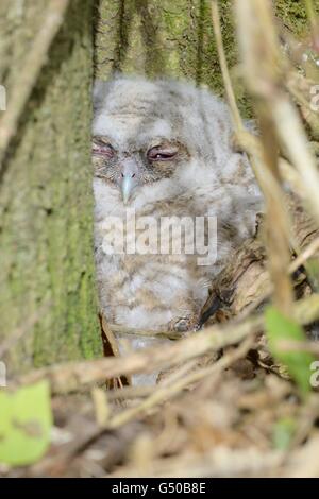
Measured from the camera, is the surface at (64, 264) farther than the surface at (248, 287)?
no
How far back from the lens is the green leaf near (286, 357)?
approximately 0.916 m
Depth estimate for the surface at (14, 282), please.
approximately 1.020 m
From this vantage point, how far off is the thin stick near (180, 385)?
approximately 0.980 m
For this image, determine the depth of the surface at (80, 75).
approximately 1.057 m
